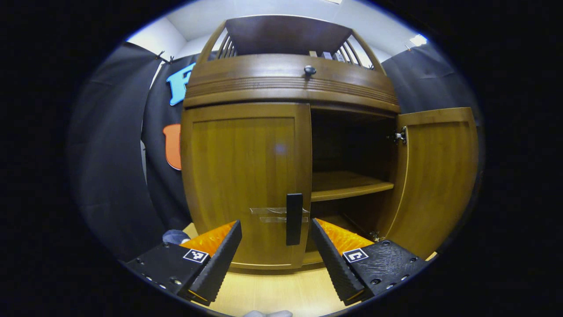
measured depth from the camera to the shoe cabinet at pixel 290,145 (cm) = 25.5
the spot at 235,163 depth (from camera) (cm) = 25.2
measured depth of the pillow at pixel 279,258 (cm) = pillow not found
